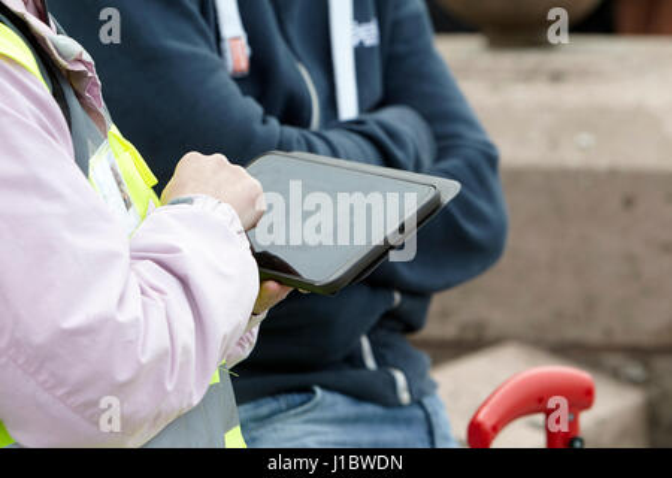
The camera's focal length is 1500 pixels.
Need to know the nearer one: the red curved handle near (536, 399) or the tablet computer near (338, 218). the tablet computer
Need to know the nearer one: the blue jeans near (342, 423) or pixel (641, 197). the blue jeans near (342, 423)
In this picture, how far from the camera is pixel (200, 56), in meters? 1.62 meters
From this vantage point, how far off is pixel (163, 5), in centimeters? 161 centimeters
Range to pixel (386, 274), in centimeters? 181 centimeters
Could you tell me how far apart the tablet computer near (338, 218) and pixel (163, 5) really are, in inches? 14 inches
